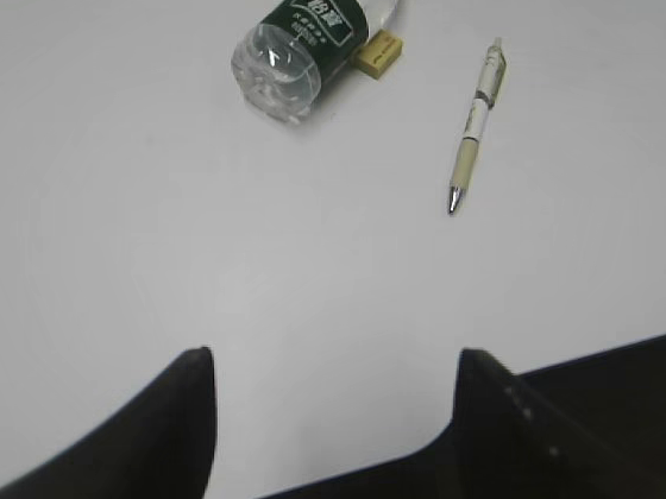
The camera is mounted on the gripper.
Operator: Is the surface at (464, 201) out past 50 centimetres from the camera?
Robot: No
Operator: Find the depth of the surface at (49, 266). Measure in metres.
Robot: Depth: 0.352 metres.
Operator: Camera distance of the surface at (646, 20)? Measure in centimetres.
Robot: Close to 43.6 centimetres.
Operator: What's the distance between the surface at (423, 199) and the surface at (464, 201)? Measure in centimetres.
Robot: My estimate is 2.5 centimetres.
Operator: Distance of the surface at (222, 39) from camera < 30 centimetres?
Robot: No
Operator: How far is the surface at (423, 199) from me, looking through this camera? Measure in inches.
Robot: Maybe 14.7 inches.
